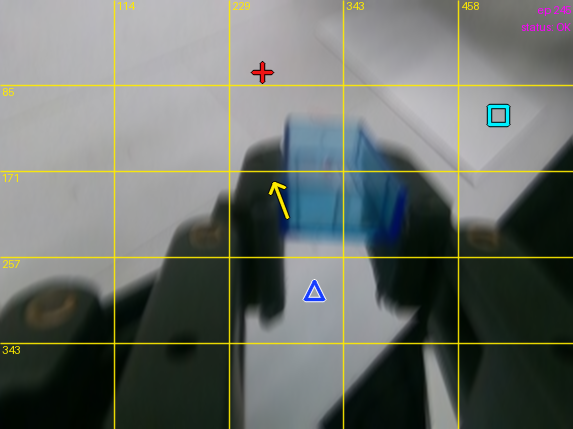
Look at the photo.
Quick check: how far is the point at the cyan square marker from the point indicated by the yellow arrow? 23.7 centimetres
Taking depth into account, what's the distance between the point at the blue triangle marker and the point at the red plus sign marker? 13.9 centimetres
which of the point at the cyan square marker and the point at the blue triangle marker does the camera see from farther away The point at the cyan square marker
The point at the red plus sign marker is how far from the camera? 23.9 centimetres
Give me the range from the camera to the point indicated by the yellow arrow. 9.6 centimetres
